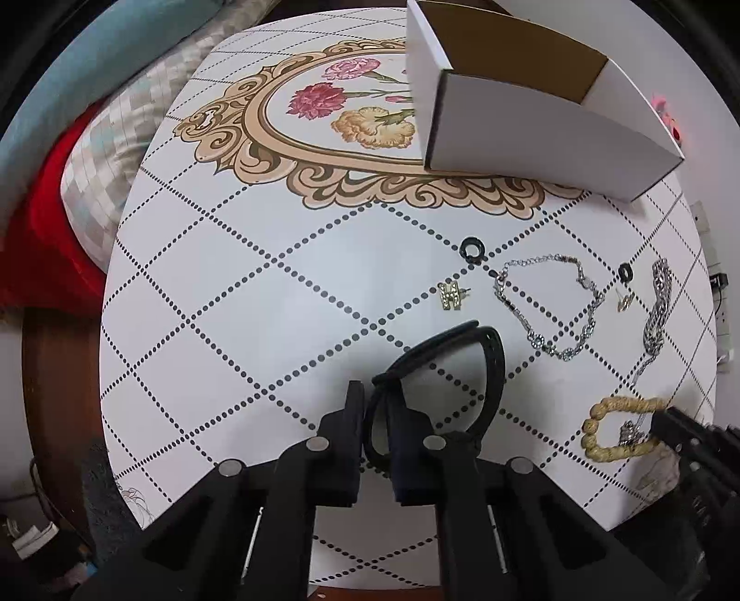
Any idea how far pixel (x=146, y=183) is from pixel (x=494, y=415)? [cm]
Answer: 29.1 cm.
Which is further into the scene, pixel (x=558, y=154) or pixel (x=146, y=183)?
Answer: Pixel (x=146, y=183).
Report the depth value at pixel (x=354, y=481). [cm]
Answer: 6.5 cm.
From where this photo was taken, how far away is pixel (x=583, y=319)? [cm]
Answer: 13.0 cm.
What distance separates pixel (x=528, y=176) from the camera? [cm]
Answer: 14.4 cm.
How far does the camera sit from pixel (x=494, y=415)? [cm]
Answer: 12.3 cm.
